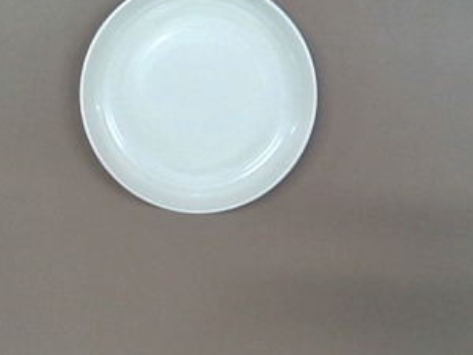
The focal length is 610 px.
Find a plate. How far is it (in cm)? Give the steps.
Position in the image: (197, 77)
Edges: (80, 95), (316, 95)
Apparent size = 316 − 80 = 236 px
Real size ≈ 19.8 cm
Depth = focal length × real size / apparent size = 610 × 19.8 / 236 = 51.2 cm
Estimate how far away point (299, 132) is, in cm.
52.2
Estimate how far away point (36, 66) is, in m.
0.526
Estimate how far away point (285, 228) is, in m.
0.559
